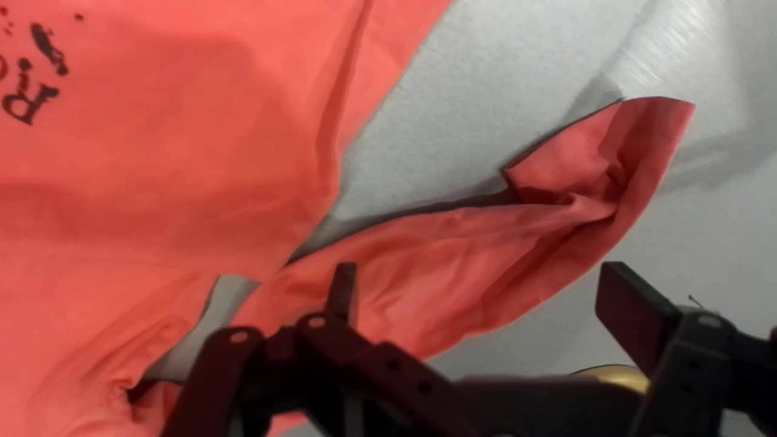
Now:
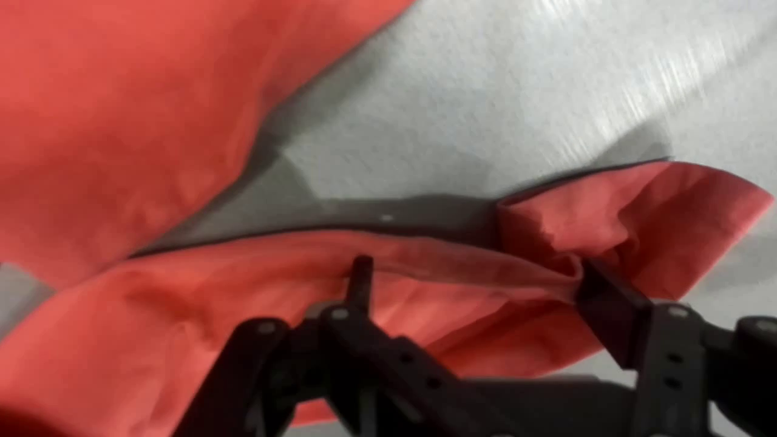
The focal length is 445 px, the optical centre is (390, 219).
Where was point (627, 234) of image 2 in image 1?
[608, 162]
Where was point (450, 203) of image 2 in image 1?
[472, 177]
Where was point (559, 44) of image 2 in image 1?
[507, 55]
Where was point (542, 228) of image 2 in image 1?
[542, 178]
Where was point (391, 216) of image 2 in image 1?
[434, 197]
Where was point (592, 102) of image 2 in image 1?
[545, 82]
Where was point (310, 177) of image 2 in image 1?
[376, 186]
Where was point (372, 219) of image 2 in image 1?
[423, 203]
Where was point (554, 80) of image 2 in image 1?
[513, 77]
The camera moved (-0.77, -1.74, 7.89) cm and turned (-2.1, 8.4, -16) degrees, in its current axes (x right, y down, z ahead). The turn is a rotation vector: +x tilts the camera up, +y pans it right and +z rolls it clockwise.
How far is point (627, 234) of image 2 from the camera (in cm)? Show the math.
Match in image 1: (608, 162)
Lens distortion: small
With the camera's turn undone = (608, 162) rotated by (2.1, -8.4, 16) degrees = (542, 200)
Parallax in x = 542 − 627 = -85 px
Pixels from centre = 542 − 390 = 152 px
Depth = (focal length × move right − pixels from centre × move ahead) ÷ parallax = (445 × (-0.77) − 152 × 7.89) ÷ (-85) = (-342.65 − 1199.28) ÷ (-85) = -1541.93 ÷ (-85) = 18.1 cm
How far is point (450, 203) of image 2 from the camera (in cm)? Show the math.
Match in image 1: (472, 177)
Lens distortion: small
With the camera's turn undone = (472, 177) rotated by (2.1, -8.4, 16) degrees = (417, 177)
Parallax in x = 417 − 450 = -33 px
Pixels from centre = 417 − 390 = 27 px
Depth = (focal length × move right − pixels from centre × move ahead) ÷ parallax = (445 × (-0.77) − 27 × 7.89) ÷ (-33) = (-342.65 − 213.03) ÷ (-33) = -555.68 ÷ (-33) = 16.8 cm
